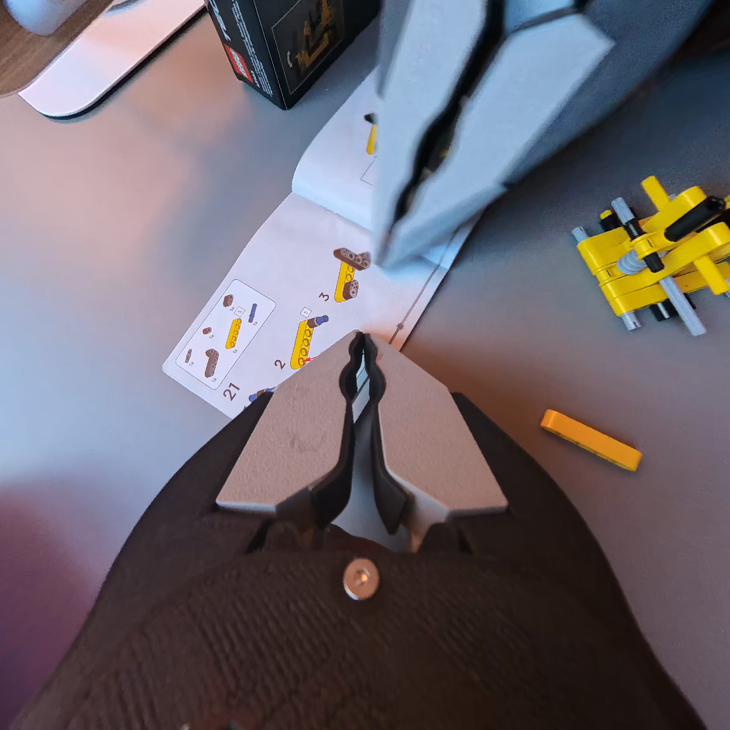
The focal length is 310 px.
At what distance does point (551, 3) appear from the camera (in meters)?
0.087

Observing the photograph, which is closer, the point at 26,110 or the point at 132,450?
the point at 132,450

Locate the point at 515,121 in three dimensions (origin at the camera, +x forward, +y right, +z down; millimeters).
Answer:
(100, 49, -80)

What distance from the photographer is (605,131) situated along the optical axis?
168 mm

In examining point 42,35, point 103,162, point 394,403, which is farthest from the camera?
point 103,162

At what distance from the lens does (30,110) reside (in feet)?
0.679

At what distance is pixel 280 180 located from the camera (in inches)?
7.06

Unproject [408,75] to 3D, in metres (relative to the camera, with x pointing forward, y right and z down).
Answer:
(0.108, 0.015, -0.102)

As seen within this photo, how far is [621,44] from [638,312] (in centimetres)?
10.8

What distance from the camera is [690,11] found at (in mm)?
76

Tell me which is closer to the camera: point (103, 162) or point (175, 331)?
point (175, 331)

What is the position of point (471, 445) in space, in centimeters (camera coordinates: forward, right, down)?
(7.8, 2.7, 2.1)

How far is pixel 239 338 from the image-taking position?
0.528ft

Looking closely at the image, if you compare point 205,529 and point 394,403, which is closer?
point 205,529

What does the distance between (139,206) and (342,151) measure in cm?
12.6

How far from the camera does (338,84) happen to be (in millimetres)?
191

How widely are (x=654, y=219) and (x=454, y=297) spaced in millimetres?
85

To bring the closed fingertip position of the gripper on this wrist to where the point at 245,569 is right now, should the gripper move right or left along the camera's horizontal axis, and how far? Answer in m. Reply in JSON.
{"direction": "left", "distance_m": 0.020}

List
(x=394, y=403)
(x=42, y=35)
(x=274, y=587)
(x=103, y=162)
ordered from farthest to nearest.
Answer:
(x=103, y=162) > (x=42, y=35) > (x=394, y=403) > (x=274, y=587)

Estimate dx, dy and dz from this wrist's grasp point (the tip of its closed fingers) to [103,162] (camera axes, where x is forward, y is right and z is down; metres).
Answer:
(0.041, -0.164, -0.112)

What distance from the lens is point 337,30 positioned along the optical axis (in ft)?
0.599

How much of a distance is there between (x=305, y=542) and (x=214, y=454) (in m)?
0.031

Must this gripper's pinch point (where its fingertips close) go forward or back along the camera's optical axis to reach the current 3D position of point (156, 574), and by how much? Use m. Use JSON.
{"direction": "back", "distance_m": 0.098}

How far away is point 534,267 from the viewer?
0.156m

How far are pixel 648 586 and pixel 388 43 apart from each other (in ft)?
0.747

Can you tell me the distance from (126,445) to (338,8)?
0.872ft

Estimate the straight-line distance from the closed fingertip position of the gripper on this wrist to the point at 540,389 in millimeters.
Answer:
87
